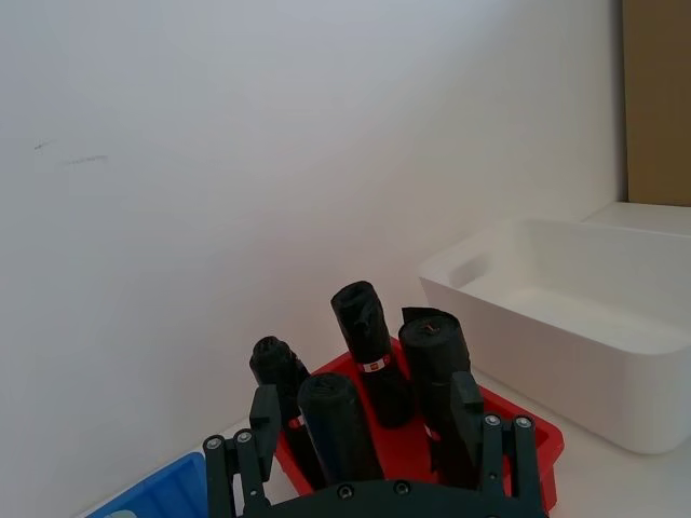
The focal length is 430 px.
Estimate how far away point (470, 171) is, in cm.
65.7
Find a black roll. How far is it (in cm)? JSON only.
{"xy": [356, 304], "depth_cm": 39.5}
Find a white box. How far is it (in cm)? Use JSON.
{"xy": [572, 310], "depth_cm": 54.8}
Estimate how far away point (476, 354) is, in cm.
48.2
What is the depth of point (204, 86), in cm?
45.8
